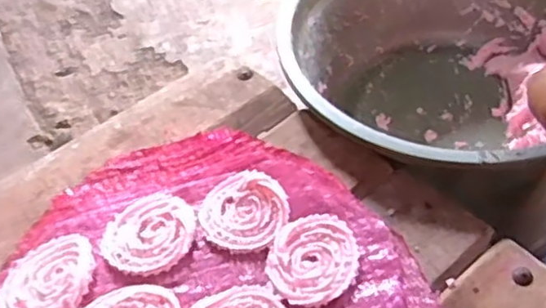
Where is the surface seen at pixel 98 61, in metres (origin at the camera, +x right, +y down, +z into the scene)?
(-0.331, -0.186, 1.375)

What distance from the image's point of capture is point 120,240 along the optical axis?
0.61 metres

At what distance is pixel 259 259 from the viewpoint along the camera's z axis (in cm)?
58.7

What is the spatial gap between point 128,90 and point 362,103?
22.39 inches

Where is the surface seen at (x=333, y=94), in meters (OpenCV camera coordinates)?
(0.083, -0.081, 0.886)

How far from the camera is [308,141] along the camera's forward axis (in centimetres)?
67.5

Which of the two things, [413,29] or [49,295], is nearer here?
[49,295]

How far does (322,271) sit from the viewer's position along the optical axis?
0.56 metres

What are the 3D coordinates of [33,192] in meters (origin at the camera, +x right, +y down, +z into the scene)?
(-0.217, 0.032, 0.684)

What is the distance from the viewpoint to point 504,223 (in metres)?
0.90

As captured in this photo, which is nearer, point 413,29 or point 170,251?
point 170,251

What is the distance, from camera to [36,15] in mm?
1533

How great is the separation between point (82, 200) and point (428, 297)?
33.2cm

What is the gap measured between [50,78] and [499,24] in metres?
0.87

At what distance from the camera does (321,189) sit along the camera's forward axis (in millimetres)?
606

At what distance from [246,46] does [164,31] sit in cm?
19.2

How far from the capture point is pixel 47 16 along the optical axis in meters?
1.52

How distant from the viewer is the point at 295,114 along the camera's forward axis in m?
0.71

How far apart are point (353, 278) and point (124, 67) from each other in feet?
3.01

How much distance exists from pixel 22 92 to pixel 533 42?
3.108 feet

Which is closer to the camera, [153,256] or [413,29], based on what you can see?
[153,256]
